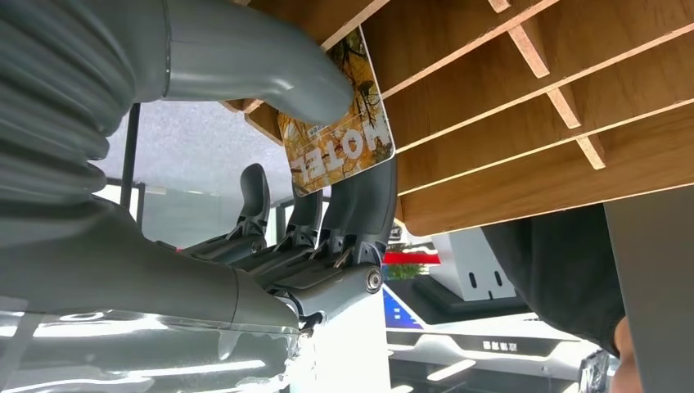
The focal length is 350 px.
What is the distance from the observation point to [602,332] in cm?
61.0

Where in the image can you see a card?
(335, 135)

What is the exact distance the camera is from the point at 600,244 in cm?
61.0

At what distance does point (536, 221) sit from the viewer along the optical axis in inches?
26.51

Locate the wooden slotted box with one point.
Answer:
[532, 107]
